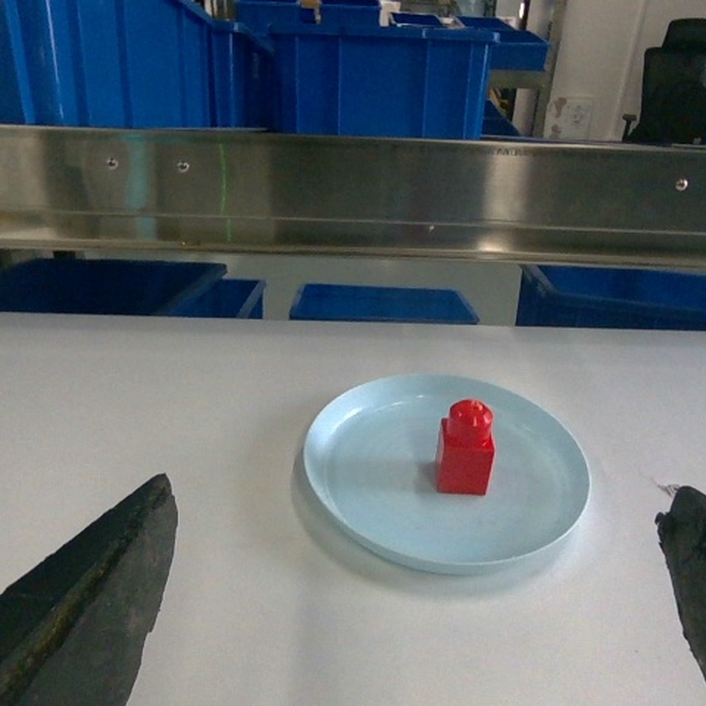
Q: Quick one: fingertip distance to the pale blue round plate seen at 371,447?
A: 0.303 m
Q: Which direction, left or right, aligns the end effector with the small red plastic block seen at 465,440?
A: right
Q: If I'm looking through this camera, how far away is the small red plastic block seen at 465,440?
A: 0.349 m
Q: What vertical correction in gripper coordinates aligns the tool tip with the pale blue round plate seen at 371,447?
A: 0.181 m down
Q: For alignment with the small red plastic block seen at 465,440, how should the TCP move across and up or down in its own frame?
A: 0.046 m right and 0.144 m down
